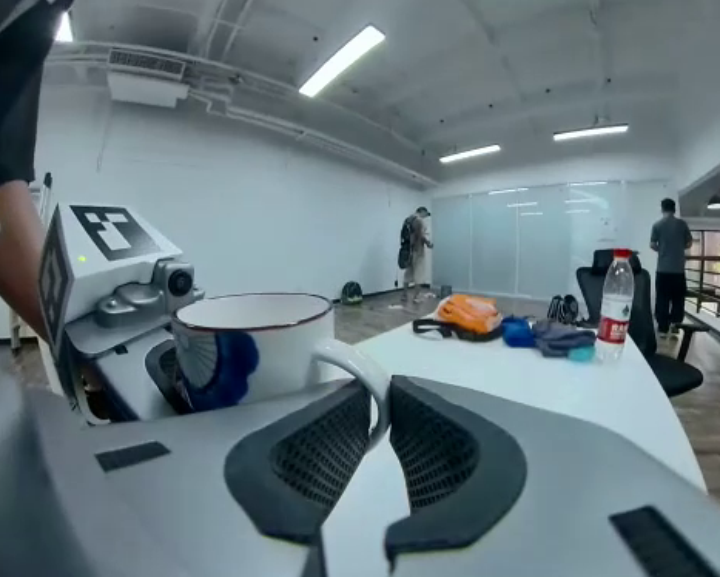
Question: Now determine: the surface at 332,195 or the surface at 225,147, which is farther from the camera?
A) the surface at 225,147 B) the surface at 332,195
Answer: B)

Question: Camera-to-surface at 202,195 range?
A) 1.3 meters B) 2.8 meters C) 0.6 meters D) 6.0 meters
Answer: B)

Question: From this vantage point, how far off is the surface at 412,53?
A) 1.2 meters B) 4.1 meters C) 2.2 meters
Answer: C)

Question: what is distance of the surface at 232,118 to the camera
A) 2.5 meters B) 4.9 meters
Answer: A)

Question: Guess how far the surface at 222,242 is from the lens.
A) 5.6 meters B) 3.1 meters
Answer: B)

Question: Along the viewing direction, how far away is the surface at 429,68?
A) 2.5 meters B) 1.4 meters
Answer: A)

